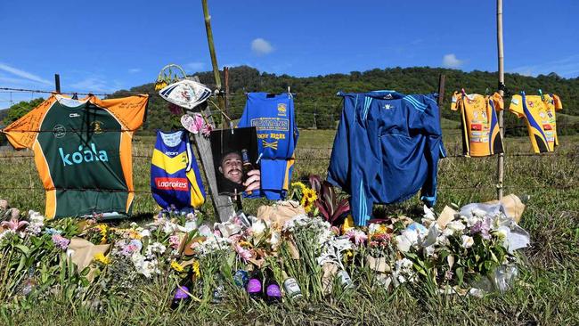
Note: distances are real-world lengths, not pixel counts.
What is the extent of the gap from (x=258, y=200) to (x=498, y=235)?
3.53 m

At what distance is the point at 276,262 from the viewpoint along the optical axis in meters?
3.17

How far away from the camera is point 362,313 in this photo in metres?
2.74

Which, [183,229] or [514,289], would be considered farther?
[183,229]

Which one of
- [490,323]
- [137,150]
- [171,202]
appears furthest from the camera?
[137,150]

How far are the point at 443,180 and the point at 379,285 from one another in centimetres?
564

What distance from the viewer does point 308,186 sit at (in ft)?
14.6

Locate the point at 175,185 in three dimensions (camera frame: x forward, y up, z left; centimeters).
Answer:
(418, -23, 118)

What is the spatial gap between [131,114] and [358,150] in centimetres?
241

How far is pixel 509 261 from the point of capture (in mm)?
3184

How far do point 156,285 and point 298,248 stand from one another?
1.12m

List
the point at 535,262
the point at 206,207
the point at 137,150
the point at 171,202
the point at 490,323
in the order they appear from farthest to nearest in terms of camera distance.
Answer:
the point at 137,150
the point at 206,207
the point at 171,202
the point at 535,262
the point at 490,323

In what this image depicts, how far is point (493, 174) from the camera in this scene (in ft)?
27.0

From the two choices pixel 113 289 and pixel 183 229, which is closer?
pixel 113 289

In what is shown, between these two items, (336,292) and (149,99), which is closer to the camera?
(336,292)

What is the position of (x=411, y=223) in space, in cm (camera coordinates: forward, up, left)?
(387, -57, -116)

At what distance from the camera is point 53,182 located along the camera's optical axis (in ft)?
14.9

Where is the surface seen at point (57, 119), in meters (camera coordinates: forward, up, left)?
(4.41, 0.47, 2.52)

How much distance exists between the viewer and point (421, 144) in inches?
160

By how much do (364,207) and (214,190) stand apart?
4.98ft

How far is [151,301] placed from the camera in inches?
117

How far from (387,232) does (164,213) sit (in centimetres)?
234

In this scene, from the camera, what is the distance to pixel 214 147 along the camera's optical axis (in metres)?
4.11
